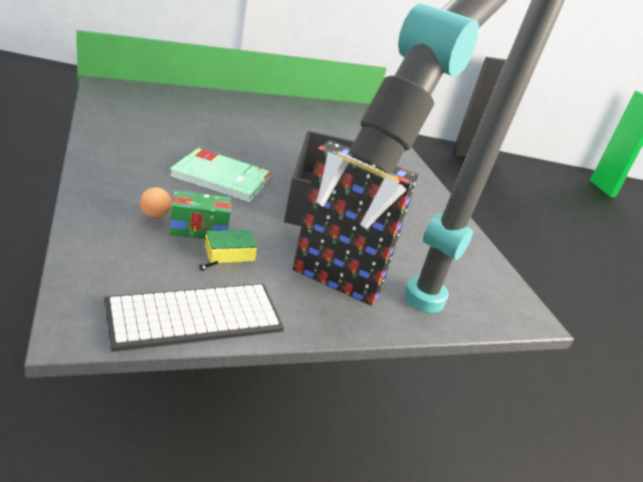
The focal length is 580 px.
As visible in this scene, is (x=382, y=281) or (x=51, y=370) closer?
(x=51, y=370)

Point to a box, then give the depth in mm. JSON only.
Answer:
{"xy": [199, 214], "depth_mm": 1241}

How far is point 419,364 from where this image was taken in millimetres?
1972

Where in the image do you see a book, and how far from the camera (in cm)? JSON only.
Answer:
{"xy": [221, 174], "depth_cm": 149.6}

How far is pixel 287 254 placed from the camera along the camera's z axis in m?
1.292

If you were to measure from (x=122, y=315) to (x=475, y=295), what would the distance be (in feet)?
2.459

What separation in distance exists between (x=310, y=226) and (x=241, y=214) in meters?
0.278

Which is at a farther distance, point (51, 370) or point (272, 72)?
point (272, 72)

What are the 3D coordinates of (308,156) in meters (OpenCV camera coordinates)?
(-0.035, -0.236, 1.619)

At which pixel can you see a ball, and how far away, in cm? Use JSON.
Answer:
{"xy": [156, 202], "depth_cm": 126.7}

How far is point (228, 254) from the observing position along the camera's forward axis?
121.2cm

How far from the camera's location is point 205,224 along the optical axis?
125.6 centimetres

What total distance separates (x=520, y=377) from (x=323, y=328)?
1180 mm

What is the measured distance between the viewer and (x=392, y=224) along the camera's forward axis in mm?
1092

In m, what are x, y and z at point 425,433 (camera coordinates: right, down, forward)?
(0.308, 0.571, 1.728)

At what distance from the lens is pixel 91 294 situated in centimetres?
106.3

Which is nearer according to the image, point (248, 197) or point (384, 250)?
point (384, 250)

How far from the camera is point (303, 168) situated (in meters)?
1.640

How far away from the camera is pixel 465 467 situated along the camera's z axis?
1654mm

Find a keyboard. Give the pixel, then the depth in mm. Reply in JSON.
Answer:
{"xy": [189, 316], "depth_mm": 1040}

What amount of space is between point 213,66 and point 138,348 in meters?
1.299
